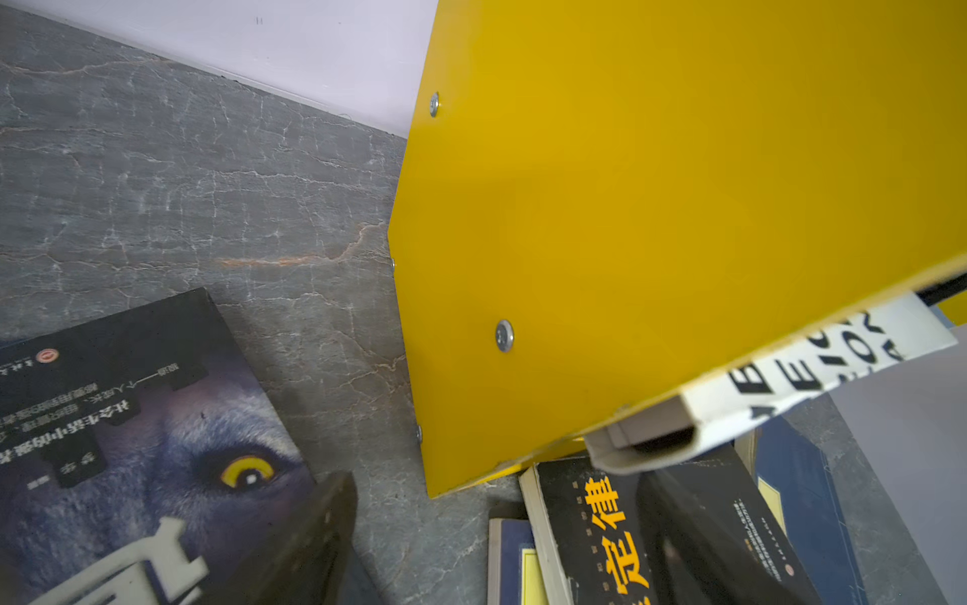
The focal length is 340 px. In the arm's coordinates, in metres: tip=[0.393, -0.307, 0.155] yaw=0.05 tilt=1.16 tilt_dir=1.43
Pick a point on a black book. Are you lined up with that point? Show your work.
Black book: at (612, 555)
Going straight down, the gripper lands at: (390, 537)
Gap right in the image ~ 0.127 m
Gap up in the image ~ -0.009 m
Image right, in the arm's axes = (cos(yaw), sin(yaw)) = (cos(0.05), sin(0.05)) = (0.999, 0.050)
Image up, in the arm's axes = (-sin(yaw), cos(yaw)) = (-0.050, 0.999)
Move = gap right * image right + gap up * image up = 0.127 * (0.999, 0.050) + (-0.009) * (-0.050, 0.999) = (0.127, -0.003) m
New position = tip + move = (0.393, -0.307) + (0.127, -0.003) = (0.520, -0.310) m
Length of the move = sqrt(0.127**2 + (-0.003)**2) = 0.127 m
Lined up (within 0.02 m)? 0.127 >= 0.02, so no
